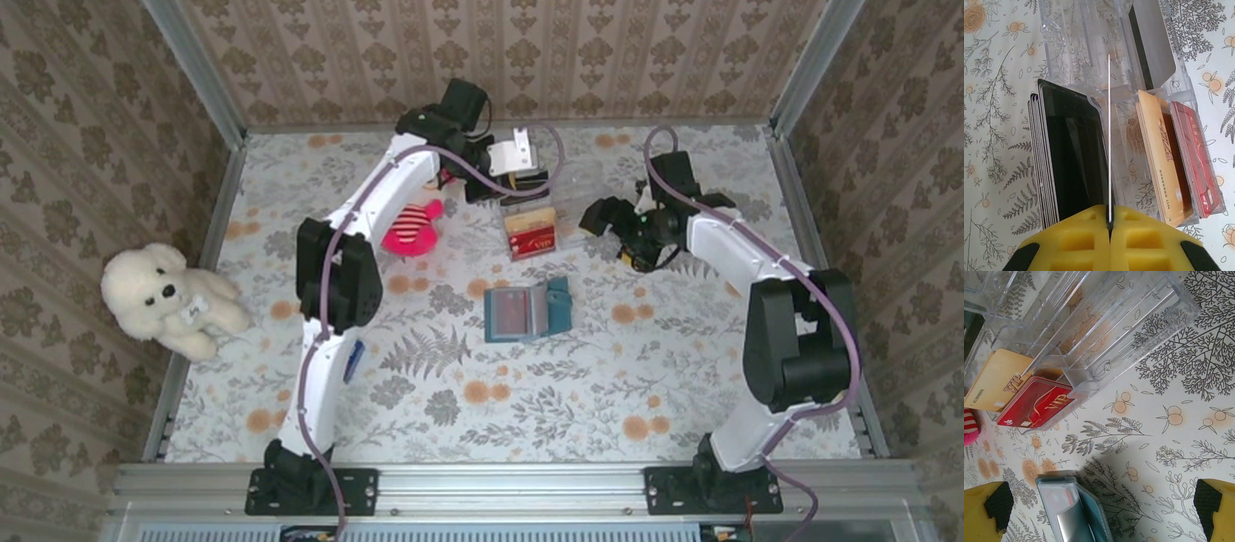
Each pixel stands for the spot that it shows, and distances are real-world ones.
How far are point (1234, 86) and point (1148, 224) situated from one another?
18.9cm

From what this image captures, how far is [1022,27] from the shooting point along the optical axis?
0.893 ft

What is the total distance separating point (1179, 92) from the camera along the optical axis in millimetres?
217

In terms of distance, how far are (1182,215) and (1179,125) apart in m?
0.060

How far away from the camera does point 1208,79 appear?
0.212m

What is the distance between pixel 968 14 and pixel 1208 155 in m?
0.338

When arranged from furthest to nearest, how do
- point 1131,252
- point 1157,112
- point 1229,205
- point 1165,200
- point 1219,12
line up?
point 1219,12 > point 1229,205 > point 1157,112 > point 1165,200 > point 1131,252

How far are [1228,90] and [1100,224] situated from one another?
19.3cm

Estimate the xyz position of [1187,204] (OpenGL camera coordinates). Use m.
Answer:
(0.063, -0.049, -0.158)

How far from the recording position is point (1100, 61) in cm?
24.1

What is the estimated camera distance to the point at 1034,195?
0.234 metres

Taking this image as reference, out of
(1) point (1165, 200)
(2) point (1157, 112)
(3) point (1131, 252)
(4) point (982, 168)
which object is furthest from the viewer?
(4) point (982, 168)

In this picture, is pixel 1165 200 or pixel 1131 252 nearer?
pixel 1131 252

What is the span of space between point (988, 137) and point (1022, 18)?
0.150 metres

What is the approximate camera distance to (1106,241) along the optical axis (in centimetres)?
6.4

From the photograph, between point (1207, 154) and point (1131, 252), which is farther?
point (1207, 154)

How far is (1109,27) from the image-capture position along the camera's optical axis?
24.5cm

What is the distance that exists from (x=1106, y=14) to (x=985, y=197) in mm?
242

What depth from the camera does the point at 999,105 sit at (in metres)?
0.262

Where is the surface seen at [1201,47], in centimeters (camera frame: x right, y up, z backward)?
(10.1, 8.7, -21.9)

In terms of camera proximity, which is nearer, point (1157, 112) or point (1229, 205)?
point (1157, 112)

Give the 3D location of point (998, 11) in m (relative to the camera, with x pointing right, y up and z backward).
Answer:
(-0.127, 0.157, -0.285)

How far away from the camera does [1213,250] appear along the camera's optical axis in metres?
0.189
